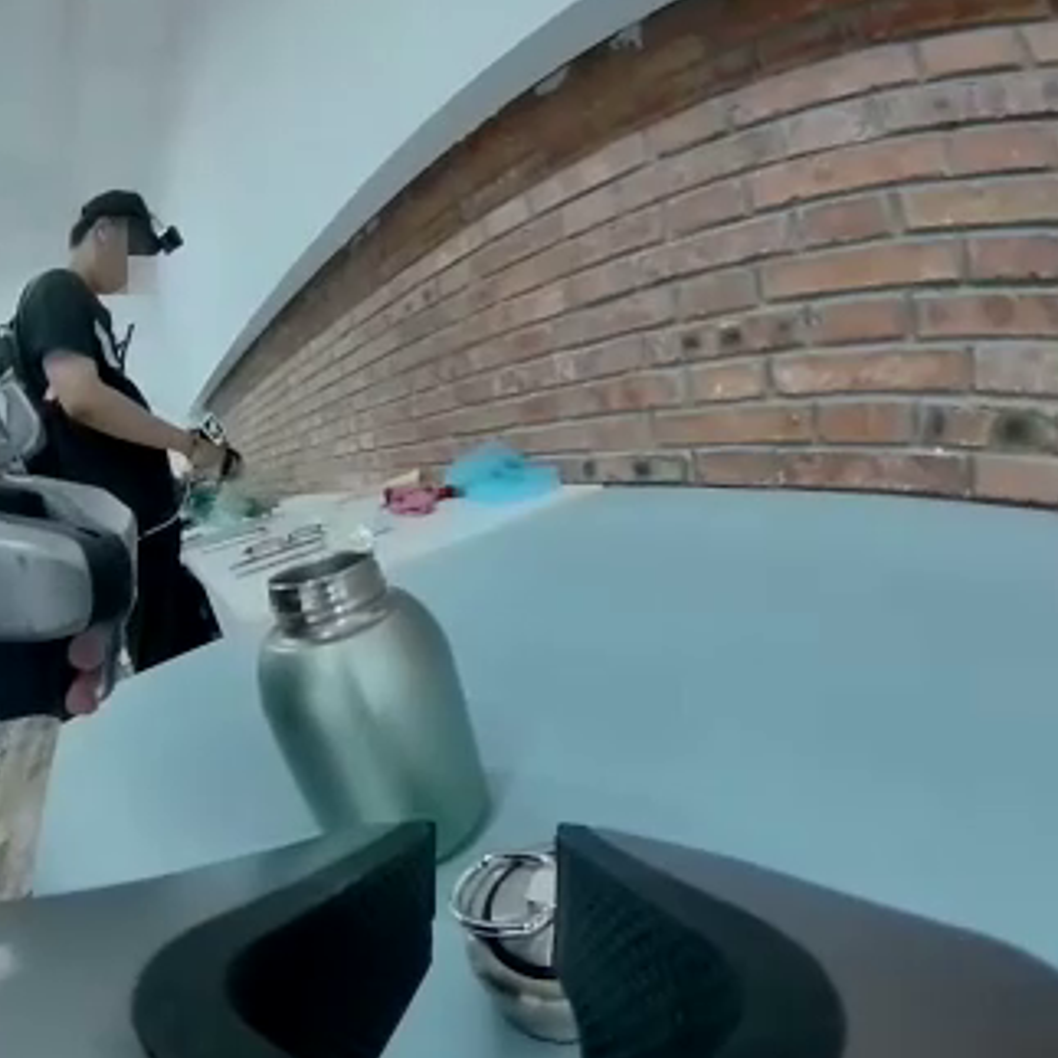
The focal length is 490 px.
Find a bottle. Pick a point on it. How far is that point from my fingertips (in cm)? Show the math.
Where the fingertips would meet: at (466, 840), depth ≈ 10.7 cm
Bottle: at (361, 696), depth ≈ 15.7 cm
Ahead = object depth - fingertip depth = 15.7 - 10.7 = 5.0 cm
Right of the fingertips ≈ -3.7 cm
Down from the fingertips ≈ -2.4 cm
Straight-line distance = √(ahead² + right² + down²) = √(5.0² + (-3.7)² + (-2.4)²) = 6.7 cm
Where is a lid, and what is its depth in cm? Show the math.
Location: (332, 587)
Edge pixels: (274, 607), (380, 572)
Size in pixels = √((380 - 274)² + (607 - 572)²) = 112 px
Actual size ≈ 3.6 cm
Depth = focal length · actual size / size in pixels = 490 · 3.6 / 112 = 15.8 cm
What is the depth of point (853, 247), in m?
0.398
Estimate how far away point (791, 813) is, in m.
0.167
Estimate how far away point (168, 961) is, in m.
0.047
